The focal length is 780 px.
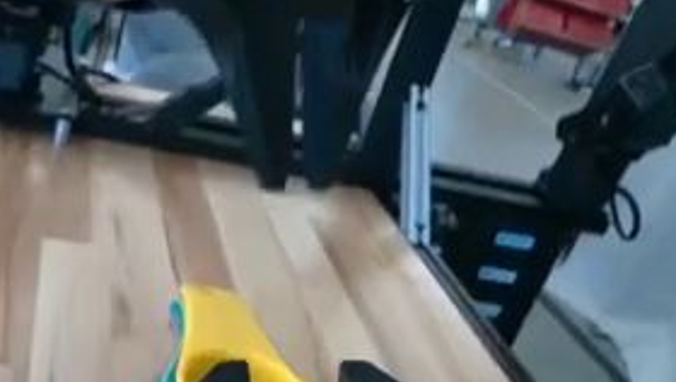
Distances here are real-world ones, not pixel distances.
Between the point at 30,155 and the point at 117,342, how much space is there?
257mm

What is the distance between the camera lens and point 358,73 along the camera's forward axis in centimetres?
27.3

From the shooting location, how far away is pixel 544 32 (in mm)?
5597

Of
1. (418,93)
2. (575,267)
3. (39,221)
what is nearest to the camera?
(39,221)

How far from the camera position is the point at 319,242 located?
0.650 metres

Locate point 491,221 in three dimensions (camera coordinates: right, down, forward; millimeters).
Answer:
(160, 34, 865)

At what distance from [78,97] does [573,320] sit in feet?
8.465

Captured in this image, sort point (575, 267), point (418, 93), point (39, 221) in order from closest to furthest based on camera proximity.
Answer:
point (39, 221) → point (418, 93) → point (575, 267)

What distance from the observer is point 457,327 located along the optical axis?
0.591 m

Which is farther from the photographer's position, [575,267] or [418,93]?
[575,267]

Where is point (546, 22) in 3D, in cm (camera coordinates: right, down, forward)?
(136.9, -110.7, 558.0)

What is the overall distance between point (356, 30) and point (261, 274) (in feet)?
1.056

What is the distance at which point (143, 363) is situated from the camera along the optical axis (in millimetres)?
421

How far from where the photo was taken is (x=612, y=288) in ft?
10.501

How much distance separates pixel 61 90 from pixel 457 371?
0.434 meters

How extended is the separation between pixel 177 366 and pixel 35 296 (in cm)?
17.5

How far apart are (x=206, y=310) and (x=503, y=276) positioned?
23.22 inches

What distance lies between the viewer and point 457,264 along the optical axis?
87.2 centimetres

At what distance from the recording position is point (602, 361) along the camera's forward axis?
2726 millimetres

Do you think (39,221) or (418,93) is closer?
(39,221)

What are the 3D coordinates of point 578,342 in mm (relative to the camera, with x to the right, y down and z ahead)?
(823, 529, 2806)

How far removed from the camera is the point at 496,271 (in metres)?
0.889
